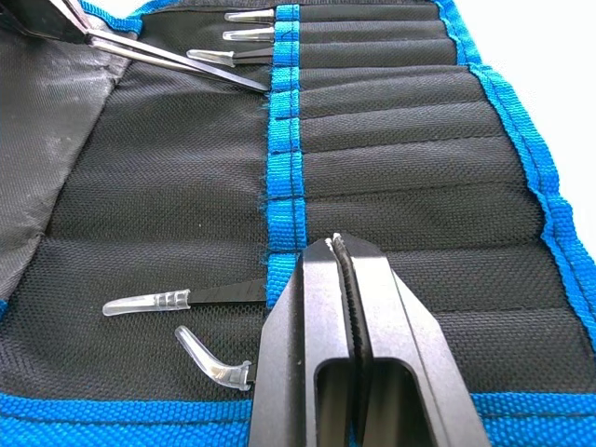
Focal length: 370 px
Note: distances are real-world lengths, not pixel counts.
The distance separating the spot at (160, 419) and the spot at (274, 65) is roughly 15.0 cm.
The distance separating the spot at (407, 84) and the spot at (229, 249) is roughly 10.4 cm.
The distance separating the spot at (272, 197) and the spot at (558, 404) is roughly 9.3 cm.
